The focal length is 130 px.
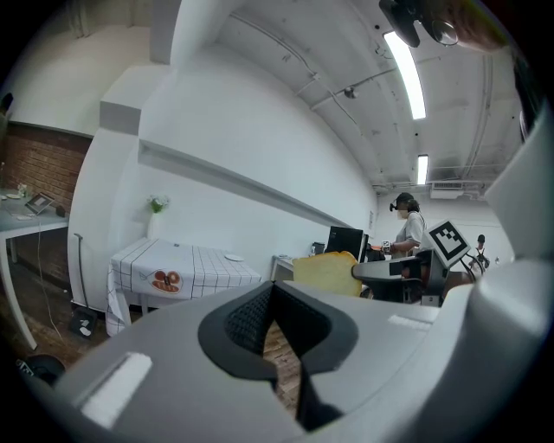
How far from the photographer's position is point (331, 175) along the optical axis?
2.04 m

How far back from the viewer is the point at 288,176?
1455 mm

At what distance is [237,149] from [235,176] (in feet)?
0.86

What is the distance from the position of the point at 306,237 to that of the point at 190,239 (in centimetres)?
151.2

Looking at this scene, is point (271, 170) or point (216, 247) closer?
point (216, 247)

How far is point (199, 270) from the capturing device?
61.3 centimetres

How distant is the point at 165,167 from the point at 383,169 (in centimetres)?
467.0

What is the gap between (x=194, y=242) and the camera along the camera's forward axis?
1.04 meters

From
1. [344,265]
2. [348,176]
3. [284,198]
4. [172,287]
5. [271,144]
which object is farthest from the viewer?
[348,176]

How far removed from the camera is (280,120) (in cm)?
135.6

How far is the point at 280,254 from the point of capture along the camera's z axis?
1.64 metres

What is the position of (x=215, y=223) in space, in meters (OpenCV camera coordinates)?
(-0.563, 0.043, 1.152)

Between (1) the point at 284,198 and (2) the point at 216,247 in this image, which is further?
(1) the point at 284,198

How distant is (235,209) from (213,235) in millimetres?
331

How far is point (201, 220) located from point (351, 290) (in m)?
1.20

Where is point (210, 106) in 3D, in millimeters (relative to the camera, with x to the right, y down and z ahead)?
(-586, -1005, 878)

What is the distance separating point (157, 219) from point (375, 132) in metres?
3.71

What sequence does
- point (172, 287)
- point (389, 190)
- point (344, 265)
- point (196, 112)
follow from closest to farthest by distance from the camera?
point (344, 265) → point (172, 287) → point (196, 112) → point (389, 190)

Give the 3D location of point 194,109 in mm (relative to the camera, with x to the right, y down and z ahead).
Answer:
(-693, -929, 798)

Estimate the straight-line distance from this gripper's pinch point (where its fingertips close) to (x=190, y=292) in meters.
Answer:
0.70

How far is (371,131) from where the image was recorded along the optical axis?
204.4cm

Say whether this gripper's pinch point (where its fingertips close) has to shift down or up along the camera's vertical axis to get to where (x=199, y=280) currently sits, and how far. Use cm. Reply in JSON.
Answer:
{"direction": "down", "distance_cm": 25.9}

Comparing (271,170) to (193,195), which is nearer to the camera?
(193,195)

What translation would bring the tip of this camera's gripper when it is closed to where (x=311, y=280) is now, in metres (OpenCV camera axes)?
(0.056, 0.061, 0.113)

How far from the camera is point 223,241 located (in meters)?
1.21

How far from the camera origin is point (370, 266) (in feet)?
0.58

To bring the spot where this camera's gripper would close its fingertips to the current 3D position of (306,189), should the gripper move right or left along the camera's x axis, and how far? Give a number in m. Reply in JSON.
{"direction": "right", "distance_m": 0.390}
